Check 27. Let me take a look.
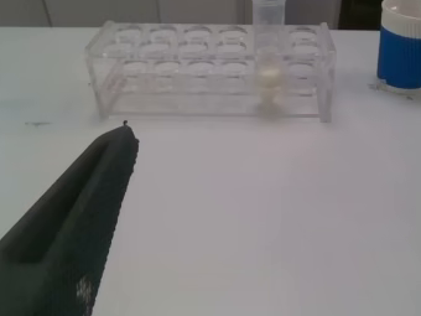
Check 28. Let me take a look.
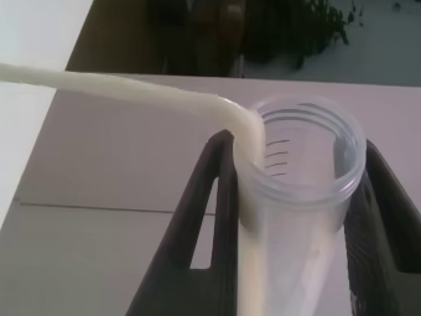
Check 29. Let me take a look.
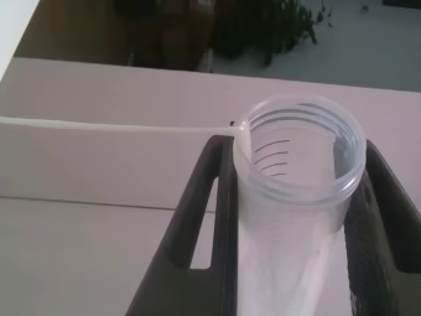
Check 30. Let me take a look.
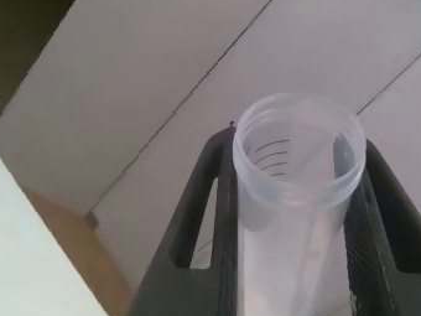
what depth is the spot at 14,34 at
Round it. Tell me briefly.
Roughly 2.16 m from the viewpoint.
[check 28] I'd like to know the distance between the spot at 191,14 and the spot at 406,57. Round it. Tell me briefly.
The distance is about 2.20 m.
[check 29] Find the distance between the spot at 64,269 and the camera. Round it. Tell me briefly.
Around 1.10 m.
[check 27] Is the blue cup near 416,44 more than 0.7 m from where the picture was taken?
No.
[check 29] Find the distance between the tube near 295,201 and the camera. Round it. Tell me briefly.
Close to 0.10 m.
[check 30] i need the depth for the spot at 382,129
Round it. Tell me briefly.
0.92 m or so.
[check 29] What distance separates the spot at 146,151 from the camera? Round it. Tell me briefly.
Roughly 1.19 m.
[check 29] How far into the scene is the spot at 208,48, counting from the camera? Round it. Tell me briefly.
The camera is 3.77 m from the spot at 208,48.
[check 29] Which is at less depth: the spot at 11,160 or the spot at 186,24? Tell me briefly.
The spot at 11,160, I think.
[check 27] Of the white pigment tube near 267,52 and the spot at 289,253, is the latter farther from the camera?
No.
